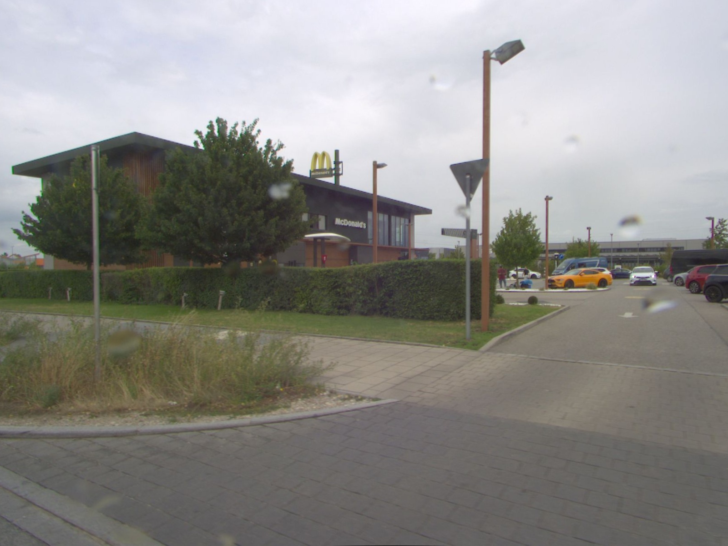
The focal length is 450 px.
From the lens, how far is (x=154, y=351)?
20.4 feet

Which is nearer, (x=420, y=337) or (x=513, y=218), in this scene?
(x=420, y=337)

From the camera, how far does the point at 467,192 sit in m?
8.38

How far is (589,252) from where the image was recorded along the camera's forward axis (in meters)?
51.5

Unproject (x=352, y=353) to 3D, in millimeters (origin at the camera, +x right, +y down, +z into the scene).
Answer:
(-188, 1313, 7575)

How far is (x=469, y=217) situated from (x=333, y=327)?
160 inches

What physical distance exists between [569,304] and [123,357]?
15849 mm

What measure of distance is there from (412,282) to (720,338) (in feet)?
21.8

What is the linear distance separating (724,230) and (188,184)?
2114 inches

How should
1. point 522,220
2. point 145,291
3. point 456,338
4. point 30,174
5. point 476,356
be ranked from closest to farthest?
1. point 476,356
2. point 456,338
3. point 145,291
4. point 522,220
5. point 30,174

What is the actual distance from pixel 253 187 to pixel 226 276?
3062mm

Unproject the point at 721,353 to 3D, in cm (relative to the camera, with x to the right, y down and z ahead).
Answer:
(571, 124, 680)

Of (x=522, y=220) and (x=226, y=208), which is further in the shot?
(x=522, y=220)

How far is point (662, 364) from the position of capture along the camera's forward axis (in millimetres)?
6261

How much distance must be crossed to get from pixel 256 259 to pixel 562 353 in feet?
38.6

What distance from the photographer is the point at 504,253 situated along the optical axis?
94.7ft

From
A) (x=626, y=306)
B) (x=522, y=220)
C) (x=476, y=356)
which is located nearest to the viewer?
(x=476, y=356)

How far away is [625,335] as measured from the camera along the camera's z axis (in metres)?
8.83

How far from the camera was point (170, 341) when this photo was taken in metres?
6.88

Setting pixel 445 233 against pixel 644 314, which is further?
pixel 445 233

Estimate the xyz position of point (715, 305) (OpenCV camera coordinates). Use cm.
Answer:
(1232, 111, 1496)

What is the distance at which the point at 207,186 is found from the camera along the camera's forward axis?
14303mm

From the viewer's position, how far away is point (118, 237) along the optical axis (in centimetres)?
2117
